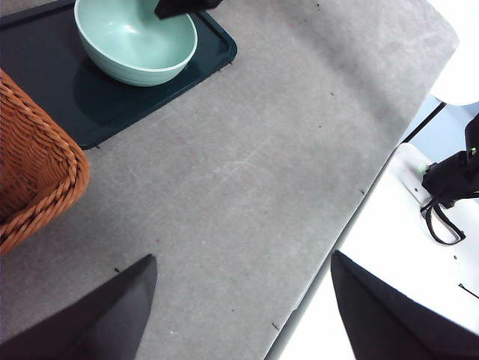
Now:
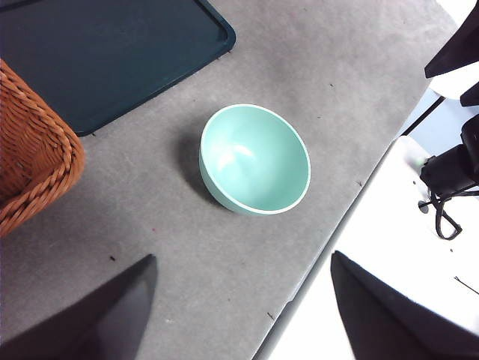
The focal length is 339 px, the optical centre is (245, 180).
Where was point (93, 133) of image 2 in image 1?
[98, 146]
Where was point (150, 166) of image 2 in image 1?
[154, 177]
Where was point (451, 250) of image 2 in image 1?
[455, 257]
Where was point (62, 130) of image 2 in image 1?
[67, 144]
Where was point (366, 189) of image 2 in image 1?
[368, 197]
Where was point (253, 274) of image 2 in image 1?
[257, 284]
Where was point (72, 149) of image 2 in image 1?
[77, 163]
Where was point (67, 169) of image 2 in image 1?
[72, 182]
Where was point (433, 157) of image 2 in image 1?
[435, 163]
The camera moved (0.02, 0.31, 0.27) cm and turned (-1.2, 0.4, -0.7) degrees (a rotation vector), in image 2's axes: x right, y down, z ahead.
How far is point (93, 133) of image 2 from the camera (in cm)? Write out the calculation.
In image 1: (98, 146)
Lens distortion: small
With the camera's turn undone = (98, 146) rotated by (1.2, -0.4, 0.7) degrees = (95, 137)
Shift in y = 137 - 133 = 4 px, too small to triangulate
Depth ≈ 33.2 cm
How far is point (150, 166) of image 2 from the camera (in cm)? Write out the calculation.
In image 1: (154, 177)
Lens distortion: small
With the camera's turn undone = (154, 177) rotated by (1.2, -0.4, 0.7) degrees = (152, 169)
Shift in y = 169 - 166 = 3 px, too small to triangulate
Depth ≈ 34.4 cm
